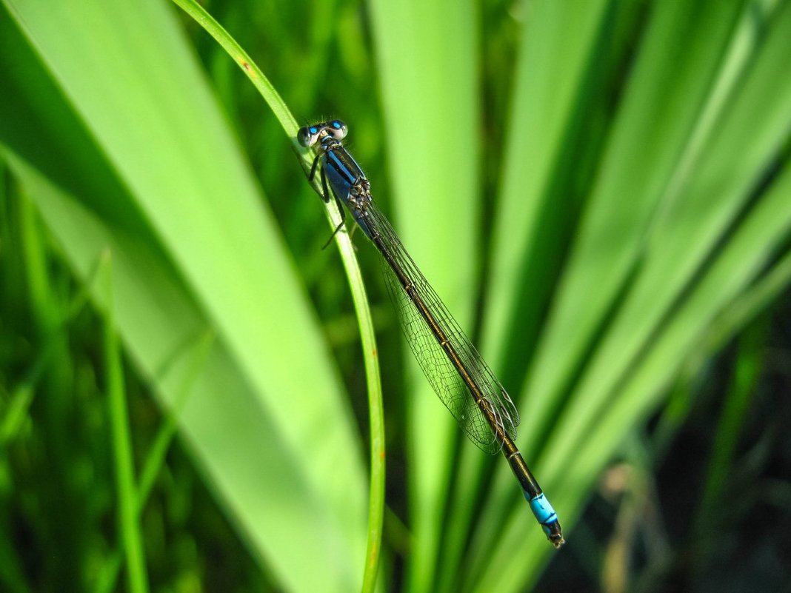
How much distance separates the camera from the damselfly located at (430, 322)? Maybe 0.066 metres.
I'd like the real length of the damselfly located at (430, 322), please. That's around 0.031 metres.
